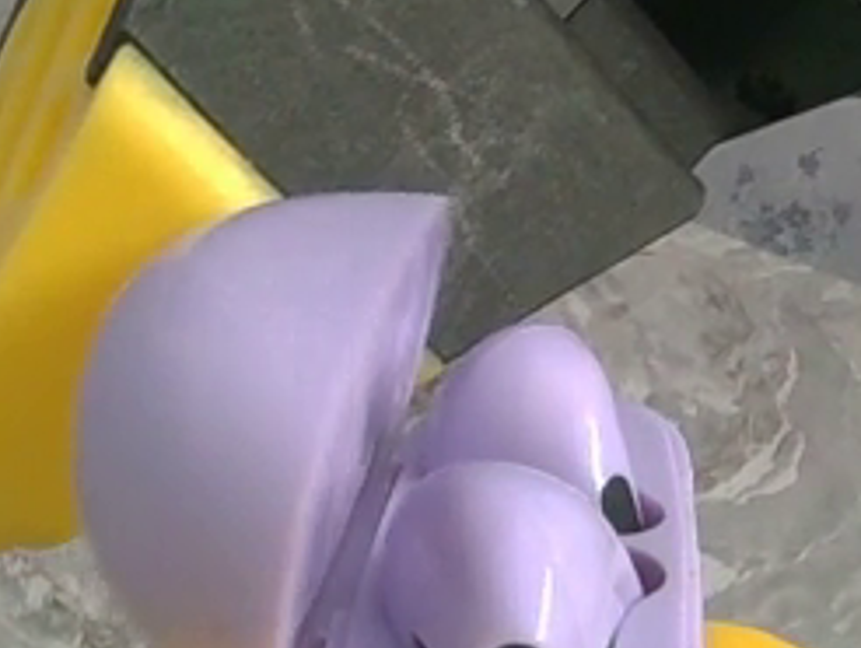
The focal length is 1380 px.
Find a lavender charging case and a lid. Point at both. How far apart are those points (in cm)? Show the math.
Lavender charging case: at (474, 572), depth ≈ 6.6 cm
Lid: at (257, 362), depth ≈ 6.8 cm
Difference across the image ≈ 1.5 cm
Depth difference = 6.8 − 6.6 = 0.2 cm
Total distance = √(difference across the image² + depth difference²) = √(1.5² + 0.2²) = 1.5 cm
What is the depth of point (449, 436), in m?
0.082
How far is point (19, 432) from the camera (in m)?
0.107
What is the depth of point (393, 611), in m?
0.070
